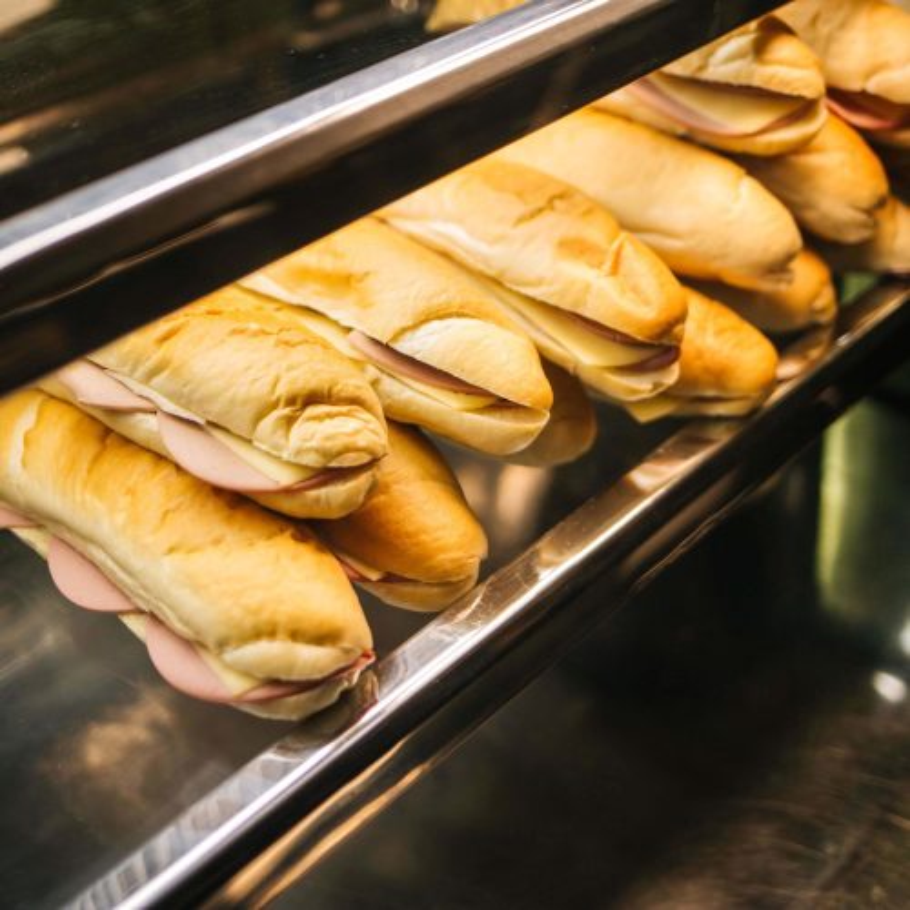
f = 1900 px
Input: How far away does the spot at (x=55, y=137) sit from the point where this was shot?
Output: about 70.6 centimetres
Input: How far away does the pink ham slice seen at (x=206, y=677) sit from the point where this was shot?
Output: about 85.1 centimetres
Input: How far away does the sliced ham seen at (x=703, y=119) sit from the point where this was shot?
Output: about 109.6 centimetres
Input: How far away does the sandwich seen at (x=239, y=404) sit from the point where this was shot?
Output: about 84.7 centimetres
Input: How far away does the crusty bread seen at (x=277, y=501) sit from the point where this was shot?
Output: about 86.4 centimetres
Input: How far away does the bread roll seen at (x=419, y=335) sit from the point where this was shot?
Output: about 94.7 centimetres
